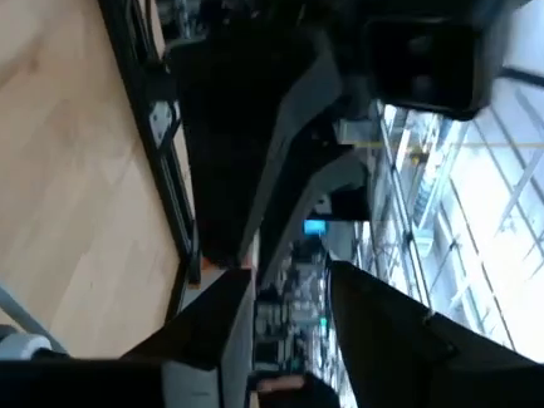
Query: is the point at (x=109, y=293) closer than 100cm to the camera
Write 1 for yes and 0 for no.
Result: 1
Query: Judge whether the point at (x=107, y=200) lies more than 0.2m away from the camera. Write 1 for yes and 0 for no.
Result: 1
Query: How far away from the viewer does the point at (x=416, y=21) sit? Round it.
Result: 15cm, roughly.
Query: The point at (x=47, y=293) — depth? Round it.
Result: Depth: 36cm.
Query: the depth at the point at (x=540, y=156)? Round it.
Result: It's about 336cm away.
